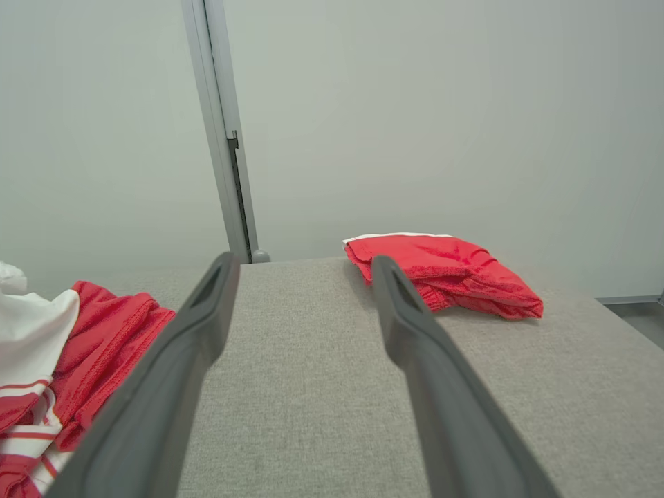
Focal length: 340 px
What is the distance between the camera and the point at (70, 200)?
The range from the camera to the point at (70, 200) is 64.5cm.

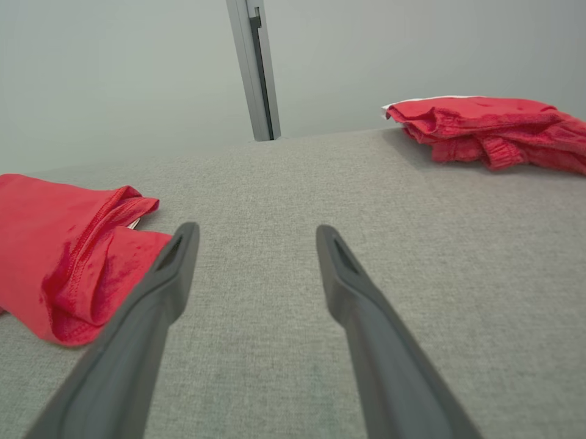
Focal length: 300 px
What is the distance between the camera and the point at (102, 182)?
The range from the camera to the point at (102, 182) is 34.1cm.

